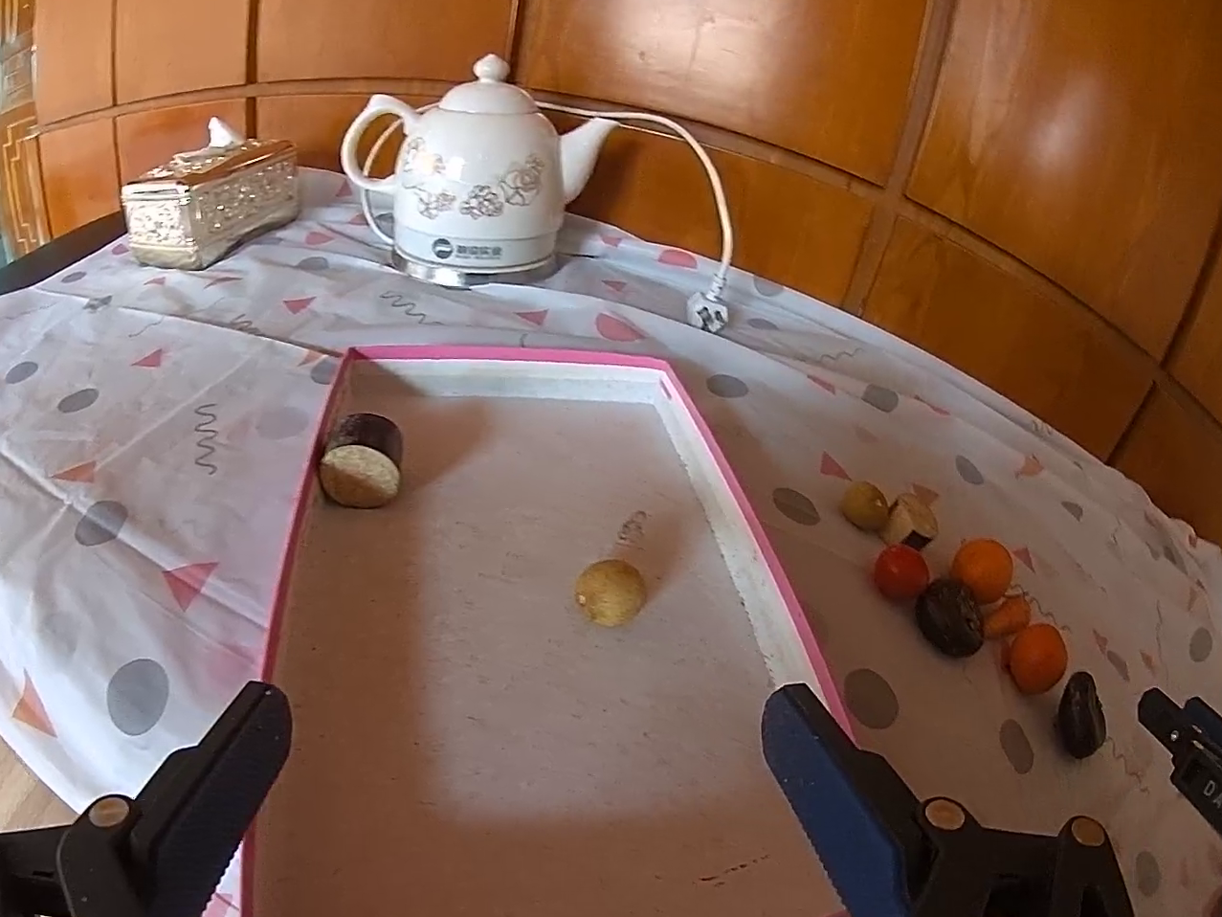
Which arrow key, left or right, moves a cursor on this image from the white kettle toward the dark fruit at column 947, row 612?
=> right
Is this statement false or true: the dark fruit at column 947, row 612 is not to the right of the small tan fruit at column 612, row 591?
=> false
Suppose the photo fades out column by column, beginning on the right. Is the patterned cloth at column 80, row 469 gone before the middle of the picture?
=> no
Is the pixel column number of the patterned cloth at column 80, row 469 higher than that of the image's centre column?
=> no
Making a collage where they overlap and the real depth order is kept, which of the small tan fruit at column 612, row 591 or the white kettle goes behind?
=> the white kettle
